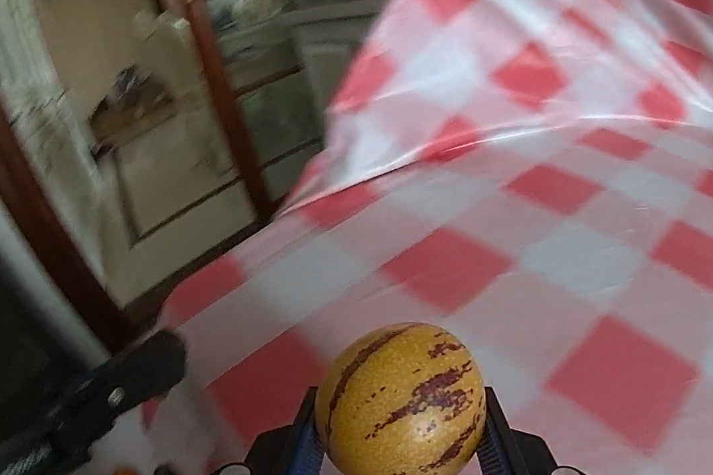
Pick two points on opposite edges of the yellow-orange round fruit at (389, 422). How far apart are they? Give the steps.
Real size ≈ 4.4 cm
Edge pixels: (341, 471), (465, 347)
Size in pixels = sqrt((465 - 341)^2 + (471 - 347)^2) = 175 px
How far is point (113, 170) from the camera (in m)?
2.884
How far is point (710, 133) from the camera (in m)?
0.320
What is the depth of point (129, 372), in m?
0.134
